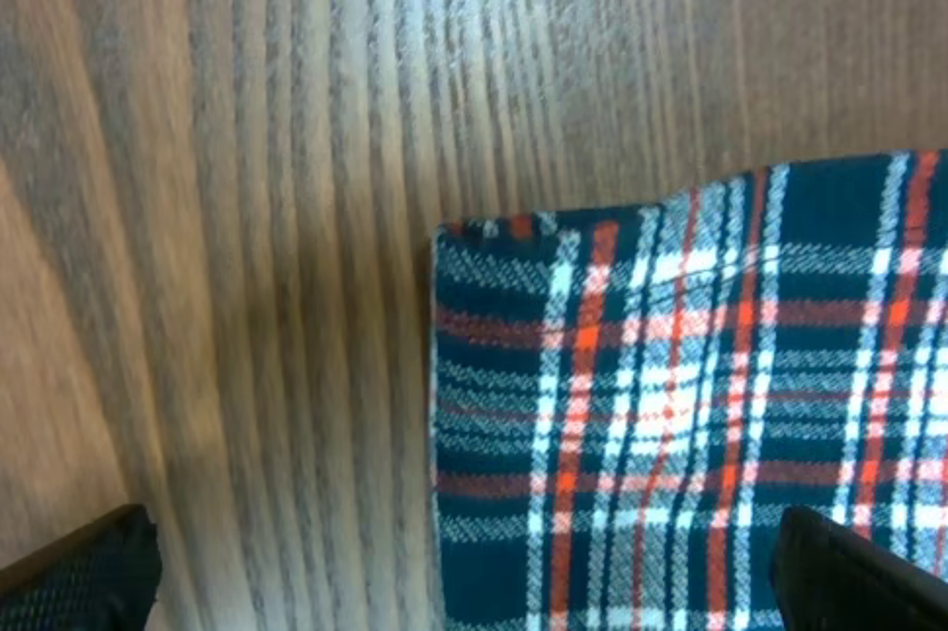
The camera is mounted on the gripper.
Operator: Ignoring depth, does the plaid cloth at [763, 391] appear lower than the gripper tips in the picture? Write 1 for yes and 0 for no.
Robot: 0.
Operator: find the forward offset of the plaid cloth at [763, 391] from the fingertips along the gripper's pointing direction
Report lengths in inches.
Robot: About 1.8 inches.
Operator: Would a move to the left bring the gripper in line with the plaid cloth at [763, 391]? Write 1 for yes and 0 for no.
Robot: 0
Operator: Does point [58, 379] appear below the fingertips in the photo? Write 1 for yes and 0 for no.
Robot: 0.
